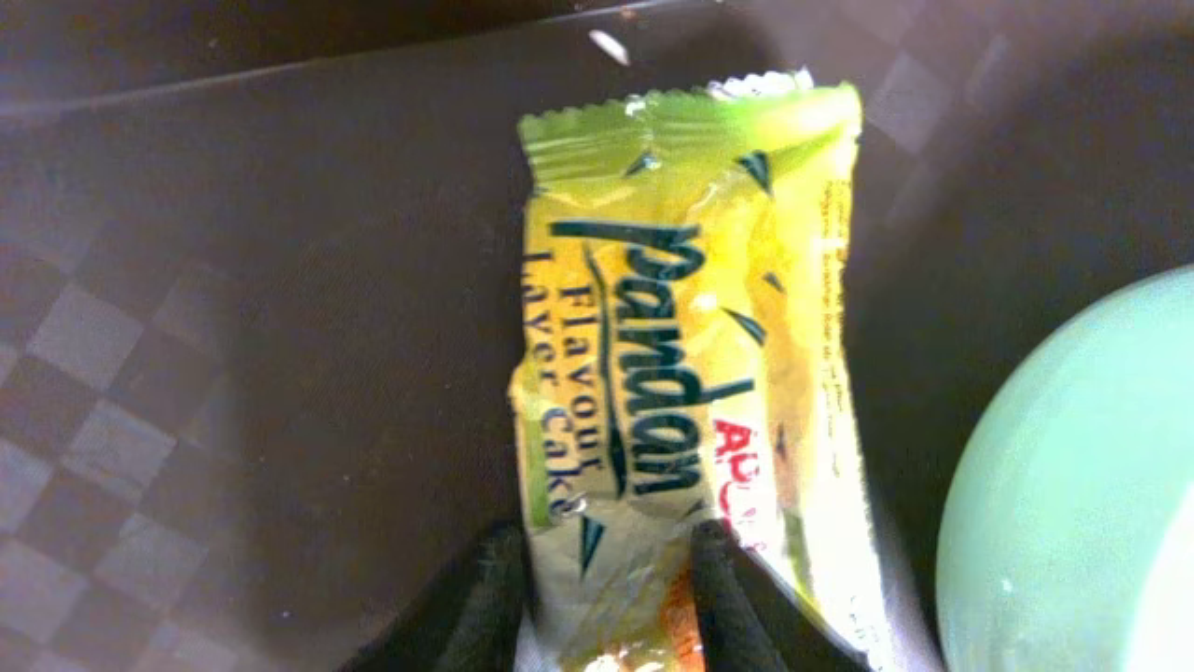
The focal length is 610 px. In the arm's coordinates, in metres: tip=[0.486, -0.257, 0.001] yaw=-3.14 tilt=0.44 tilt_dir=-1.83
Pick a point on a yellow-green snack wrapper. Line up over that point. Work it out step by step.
Yellow-green snack wrapper: at (681, 385)
Where the gripper would land: (594, 550)
Offset right in the image: about 0.010 m
Offset up in the image: about 0.027 m
Image right, in the arm's axes = (cos(yaw), sin(yaw)) = (cos(-3.14), sin(-3.14)) = (-1.000, -0.002)
Image up, in the arm's axes = (-sin(yaw), cos(yaw)) = (0.002, -1.000)
Move = offset right * image right + offset up * image up = 0.010 * (-1.000, -0.002) + 0.027 * (0.002, -1.000) = (-0.010, -0.027) m
Goal = tip + move = (0.486, -0.257) + (-0.010, -0.027) = (0.476, -0.284) m
Length of the move = sqrt((-0.010)^2 + (-0.027)^2) = 0.029 m
Lined up to begin with (within 0.02 m)? 0.029 >= 0.02, so no
